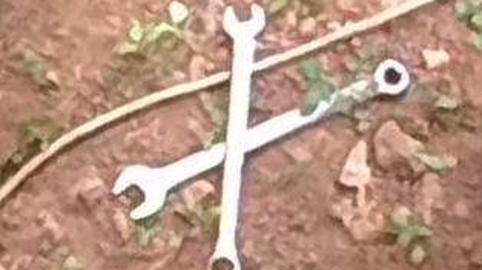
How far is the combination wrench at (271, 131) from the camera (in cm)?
74.0
